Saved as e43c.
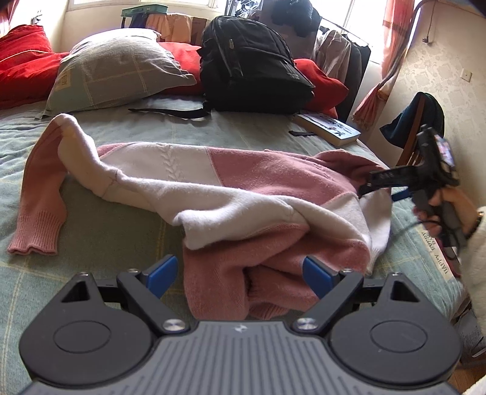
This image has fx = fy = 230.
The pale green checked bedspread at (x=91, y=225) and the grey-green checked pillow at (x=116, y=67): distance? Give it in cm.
51.1 cm.
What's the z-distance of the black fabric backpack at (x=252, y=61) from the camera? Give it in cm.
53.5 cm.
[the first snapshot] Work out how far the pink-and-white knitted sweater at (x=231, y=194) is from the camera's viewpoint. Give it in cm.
21.0 cm.
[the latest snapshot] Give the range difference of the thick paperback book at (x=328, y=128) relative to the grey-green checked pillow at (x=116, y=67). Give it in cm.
24.1 cm.
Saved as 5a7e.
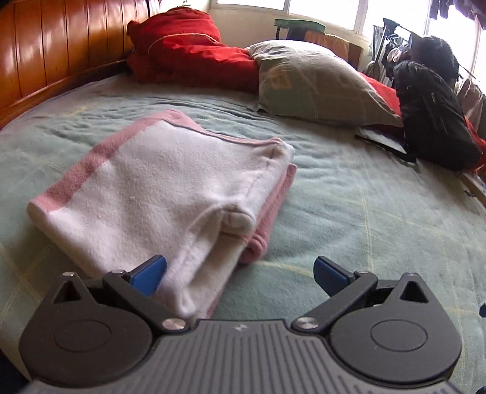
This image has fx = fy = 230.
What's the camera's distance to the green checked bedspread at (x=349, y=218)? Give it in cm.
27.4 cm.
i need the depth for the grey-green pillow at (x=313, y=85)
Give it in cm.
54.8 cm.
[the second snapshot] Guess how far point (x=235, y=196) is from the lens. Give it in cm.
18.2 cm.
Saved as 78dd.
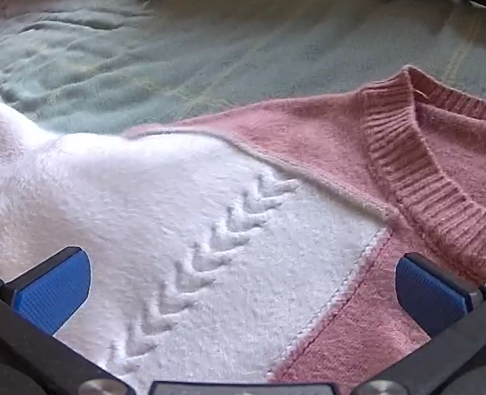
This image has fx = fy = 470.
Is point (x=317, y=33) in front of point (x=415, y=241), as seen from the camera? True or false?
False.
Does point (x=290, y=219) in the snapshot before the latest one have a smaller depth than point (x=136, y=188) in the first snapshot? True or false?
False.
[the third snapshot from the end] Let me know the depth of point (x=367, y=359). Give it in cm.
4.3 cm.
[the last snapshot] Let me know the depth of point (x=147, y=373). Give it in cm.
16.6 cm.
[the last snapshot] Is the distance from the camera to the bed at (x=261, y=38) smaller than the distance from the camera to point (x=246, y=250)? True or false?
False.
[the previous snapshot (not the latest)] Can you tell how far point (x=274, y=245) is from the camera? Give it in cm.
22.3 cm.
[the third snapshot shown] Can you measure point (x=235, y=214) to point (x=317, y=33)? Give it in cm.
18.0 cm.
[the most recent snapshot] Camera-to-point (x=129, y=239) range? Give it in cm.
21.3 cm.
